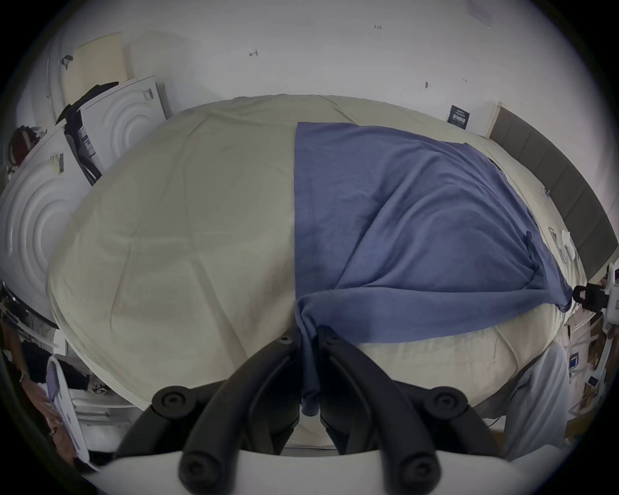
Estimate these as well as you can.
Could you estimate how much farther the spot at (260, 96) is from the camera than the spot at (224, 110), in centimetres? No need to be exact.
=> about 14 cm
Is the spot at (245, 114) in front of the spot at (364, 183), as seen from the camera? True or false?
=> false
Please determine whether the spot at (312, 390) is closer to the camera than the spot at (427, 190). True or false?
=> true
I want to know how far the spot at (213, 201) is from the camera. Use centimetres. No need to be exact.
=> about 21 cm
